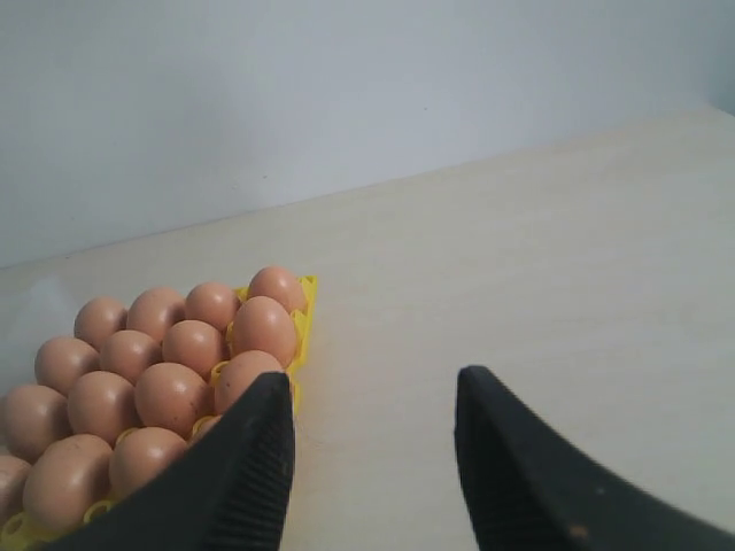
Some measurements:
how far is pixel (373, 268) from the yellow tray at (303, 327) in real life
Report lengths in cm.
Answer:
Between the yellow tray at (303, 327) and pixel (373, 268), the distance is 14.7 cm.
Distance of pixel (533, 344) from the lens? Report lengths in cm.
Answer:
Pixel (533, 344) lies at roughly 40.3 cm from the camera.
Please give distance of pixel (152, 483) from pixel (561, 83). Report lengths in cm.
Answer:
The straight-line distance between pixel (152, 483) and pixel (561, 83) is 66.9 cm.
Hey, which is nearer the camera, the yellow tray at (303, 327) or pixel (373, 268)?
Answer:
Of the yellow tray at (303, 327) and pixel (373, 268), the one in front from the camera's view is the yellow tray at (303, 327).
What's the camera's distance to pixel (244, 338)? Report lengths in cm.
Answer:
Judging by eye, pixel (244, 338) is 37.4 cm from the camera.
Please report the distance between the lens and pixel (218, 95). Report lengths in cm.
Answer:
The distance between the camera and pixel (218, 95) comes out to 64.0 cm.
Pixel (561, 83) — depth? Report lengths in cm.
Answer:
The range from the camera to pixel (561, 83) is 65.3 cm.
